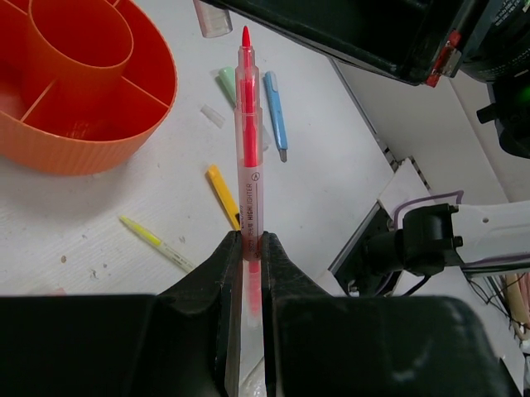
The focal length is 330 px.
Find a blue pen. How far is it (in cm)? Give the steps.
Location: (271, 84)
Endpoints: (268, 71), (284, 161)
Size in pixels = sqrt((284 - 268)^2 + (161 - 71)^2) = 91 px
Actual size ≈ 14.3 cm
Depth = focal length * actual size / size in pixels = 330 * 14.3 / 91 = 51.9 cm
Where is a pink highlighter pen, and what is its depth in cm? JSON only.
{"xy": [249, 144], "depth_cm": 12.2}
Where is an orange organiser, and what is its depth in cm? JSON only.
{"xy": [89, 74], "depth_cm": 21.2}
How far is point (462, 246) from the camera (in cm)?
39.4
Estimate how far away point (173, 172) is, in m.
0.36
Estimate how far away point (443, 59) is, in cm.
12.2
